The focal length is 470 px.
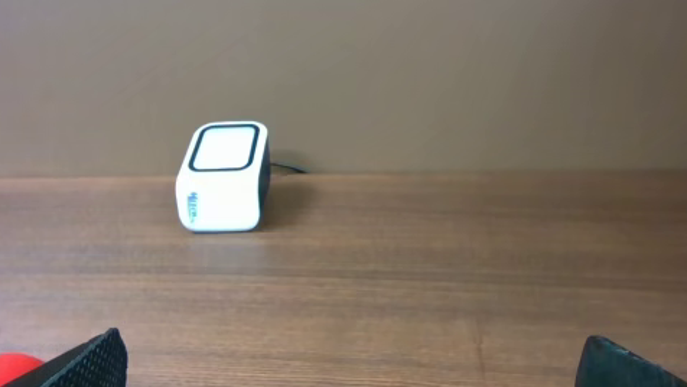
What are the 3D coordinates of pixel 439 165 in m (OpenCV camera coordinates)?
(0.128, -0.038, 0.621)

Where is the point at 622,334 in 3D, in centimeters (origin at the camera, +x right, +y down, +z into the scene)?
(20.9, 10.5, 34.5)

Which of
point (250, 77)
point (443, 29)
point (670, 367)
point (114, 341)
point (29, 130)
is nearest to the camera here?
point (114, 341)

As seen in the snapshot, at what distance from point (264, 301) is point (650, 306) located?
0.316 metres

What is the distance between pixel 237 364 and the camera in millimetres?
342

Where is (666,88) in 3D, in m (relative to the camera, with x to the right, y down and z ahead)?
(0.387, -0.126, 0.548)

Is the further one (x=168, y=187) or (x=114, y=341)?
(x=168, y=187)

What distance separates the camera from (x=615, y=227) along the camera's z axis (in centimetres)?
48.0

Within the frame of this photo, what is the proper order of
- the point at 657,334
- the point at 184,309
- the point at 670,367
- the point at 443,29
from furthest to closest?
the point at 443,29 → the point at 184,309 → the point at 657,334 → the point at 670,367

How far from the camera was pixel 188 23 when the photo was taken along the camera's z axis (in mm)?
566

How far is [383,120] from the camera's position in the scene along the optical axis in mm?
601

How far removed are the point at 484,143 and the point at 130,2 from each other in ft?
1.543

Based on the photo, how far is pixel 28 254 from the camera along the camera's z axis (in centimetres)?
49.3

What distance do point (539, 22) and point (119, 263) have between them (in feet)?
1.717

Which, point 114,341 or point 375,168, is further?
point 375,168

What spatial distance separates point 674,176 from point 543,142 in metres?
0.167

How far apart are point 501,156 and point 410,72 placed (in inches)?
6.45

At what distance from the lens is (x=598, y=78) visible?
55.0 cm

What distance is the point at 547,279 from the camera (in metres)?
0.410

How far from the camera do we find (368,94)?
1.923 ft

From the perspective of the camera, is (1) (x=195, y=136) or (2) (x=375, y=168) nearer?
(1) (x=195, y=136)

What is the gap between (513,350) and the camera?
0.338 meters

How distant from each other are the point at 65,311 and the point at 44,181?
341mm
